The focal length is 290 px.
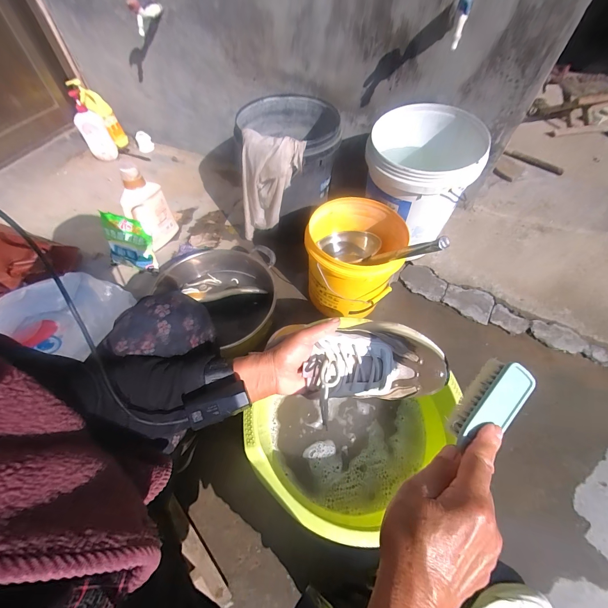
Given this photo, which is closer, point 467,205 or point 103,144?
point 467,205

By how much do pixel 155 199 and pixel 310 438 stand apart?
86.0 cm

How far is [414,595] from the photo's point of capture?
0.18 metres

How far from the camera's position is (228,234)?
109.3 cm

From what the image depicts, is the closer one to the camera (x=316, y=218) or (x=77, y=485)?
(x=77, y=485)

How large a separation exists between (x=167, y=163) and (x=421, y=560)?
5.242 ft

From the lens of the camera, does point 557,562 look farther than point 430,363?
Yes

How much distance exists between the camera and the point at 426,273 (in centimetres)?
99.9

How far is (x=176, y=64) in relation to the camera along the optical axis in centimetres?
111.6

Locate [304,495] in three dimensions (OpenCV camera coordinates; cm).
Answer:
(0.1, 38.0, 56.6)

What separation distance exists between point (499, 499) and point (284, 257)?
92.3 cm

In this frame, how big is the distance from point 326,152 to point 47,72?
4.188 ft

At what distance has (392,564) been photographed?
199mm

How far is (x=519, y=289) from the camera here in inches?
37.02

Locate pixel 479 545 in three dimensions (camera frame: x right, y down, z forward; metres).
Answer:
(0.122, 0.169, 0.199)

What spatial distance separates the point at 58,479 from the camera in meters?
0.20

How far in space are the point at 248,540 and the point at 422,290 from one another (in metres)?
0.82

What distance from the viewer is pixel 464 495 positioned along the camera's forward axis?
0.21m

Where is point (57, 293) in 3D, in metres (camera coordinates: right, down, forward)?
(-0.723, -0.031, 0.837)

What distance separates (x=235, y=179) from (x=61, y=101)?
0.82 metres

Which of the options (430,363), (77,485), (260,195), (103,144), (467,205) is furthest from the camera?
(103,144)

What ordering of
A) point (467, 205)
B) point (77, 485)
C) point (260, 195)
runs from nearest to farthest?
1. point (77, 485)
2. point (260, 195)
3. point (467, 205)

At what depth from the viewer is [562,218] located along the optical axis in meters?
1.07
